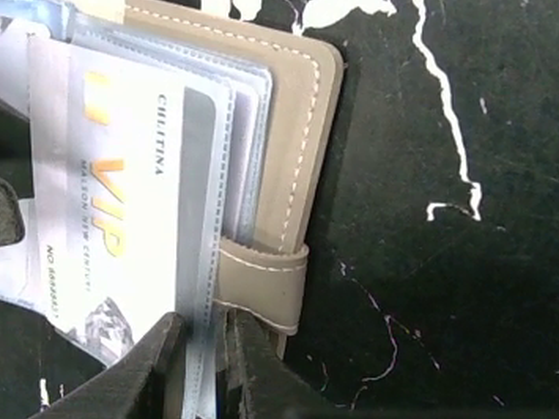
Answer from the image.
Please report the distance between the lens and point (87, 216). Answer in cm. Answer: That's 15.6 cm.
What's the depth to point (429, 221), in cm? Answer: 12.0 cm.
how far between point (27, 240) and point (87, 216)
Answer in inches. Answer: 1.2 in or so.
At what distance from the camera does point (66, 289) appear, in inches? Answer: 6.7 in, roughly.
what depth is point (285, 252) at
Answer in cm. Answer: Close to 13.4 cm.
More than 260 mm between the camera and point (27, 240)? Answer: No.
